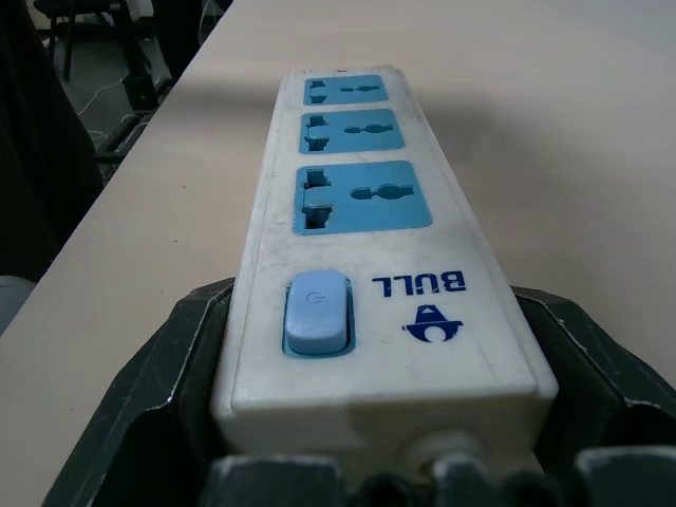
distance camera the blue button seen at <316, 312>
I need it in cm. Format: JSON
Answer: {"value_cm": 6.7}
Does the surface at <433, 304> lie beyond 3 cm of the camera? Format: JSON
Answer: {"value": true}
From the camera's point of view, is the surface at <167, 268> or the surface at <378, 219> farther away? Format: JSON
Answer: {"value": "surface at <167, 268>"}
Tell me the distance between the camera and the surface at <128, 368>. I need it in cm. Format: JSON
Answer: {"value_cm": 6.2}
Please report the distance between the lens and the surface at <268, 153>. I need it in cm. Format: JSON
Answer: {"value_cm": 12.1}
